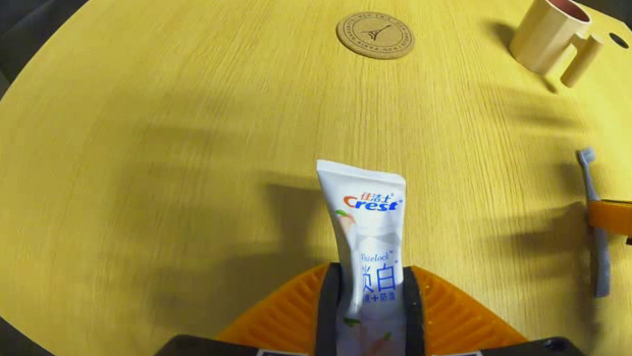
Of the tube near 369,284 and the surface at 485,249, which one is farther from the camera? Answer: The surface at 485,249.
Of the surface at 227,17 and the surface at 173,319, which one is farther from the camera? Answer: The surface at 227,17.
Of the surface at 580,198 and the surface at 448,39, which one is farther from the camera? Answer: The surface at 448,39.
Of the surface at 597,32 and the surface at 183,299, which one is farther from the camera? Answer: The surface at 597,32.
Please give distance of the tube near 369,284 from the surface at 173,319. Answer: Roughly 14.7 centimeters.
